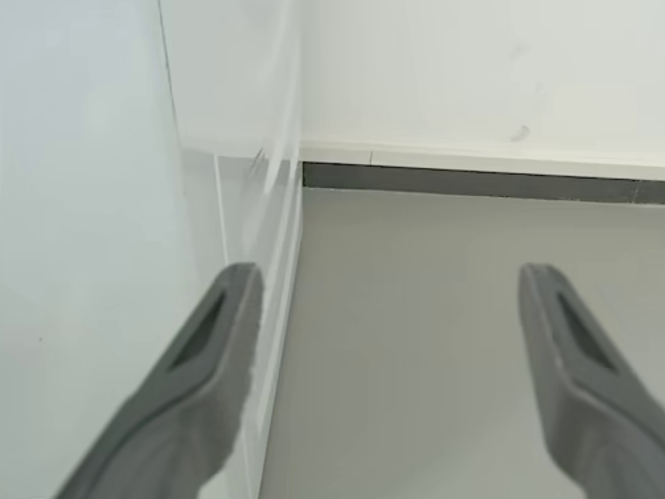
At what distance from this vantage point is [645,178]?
3.041 ft

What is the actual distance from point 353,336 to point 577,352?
2.232ft

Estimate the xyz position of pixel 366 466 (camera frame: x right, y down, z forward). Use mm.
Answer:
(33, 207, 624)

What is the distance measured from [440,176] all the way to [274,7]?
1.680 ft

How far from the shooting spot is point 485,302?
80.3 cm

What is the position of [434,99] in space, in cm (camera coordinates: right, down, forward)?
(14.3, -21.0, 90.5)

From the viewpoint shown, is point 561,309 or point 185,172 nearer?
point 561,309

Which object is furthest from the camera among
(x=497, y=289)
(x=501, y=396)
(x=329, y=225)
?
(x=329, y=225)

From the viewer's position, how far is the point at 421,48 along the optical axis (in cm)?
86.1

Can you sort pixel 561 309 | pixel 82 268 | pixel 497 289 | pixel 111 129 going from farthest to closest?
1. pixel 497 289
2. pixel 82 268
3. pixel 111 129
4. pixel 561 309

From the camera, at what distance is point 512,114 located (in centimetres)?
90.5

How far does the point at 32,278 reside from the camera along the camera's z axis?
31.6 centimetres

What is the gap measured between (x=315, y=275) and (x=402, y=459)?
29.4 centimetres

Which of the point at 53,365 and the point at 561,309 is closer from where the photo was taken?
the point at 561,309

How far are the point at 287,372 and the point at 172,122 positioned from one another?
1.618ft

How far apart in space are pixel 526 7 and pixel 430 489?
0.595 metres

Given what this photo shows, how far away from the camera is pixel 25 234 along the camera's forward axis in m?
0.299

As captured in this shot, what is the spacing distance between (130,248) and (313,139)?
0.681 m

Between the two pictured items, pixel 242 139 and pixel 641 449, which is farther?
pixel 242 139

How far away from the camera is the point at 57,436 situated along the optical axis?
397mm

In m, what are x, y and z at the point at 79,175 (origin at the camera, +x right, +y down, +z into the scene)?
(-0.104, -0.031, 0.277)

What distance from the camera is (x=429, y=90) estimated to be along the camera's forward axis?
2.945 ft

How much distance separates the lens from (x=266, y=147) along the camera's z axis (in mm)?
529
